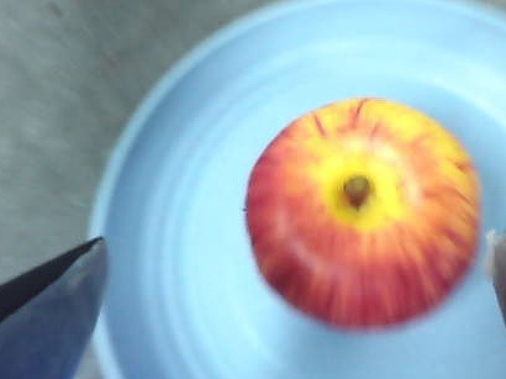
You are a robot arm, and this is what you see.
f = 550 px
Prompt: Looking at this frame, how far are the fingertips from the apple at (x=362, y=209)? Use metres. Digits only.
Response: 0.017

